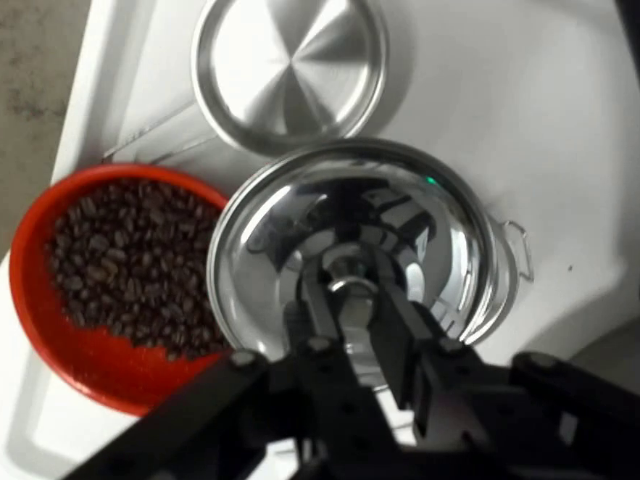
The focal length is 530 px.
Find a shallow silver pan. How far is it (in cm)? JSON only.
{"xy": [292, 69], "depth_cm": 27.0}
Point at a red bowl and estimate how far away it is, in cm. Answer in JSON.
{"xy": [104, 366], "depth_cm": 34.8}
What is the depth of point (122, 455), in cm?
9.1
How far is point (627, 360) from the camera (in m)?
0.311
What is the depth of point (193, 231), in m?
0.309
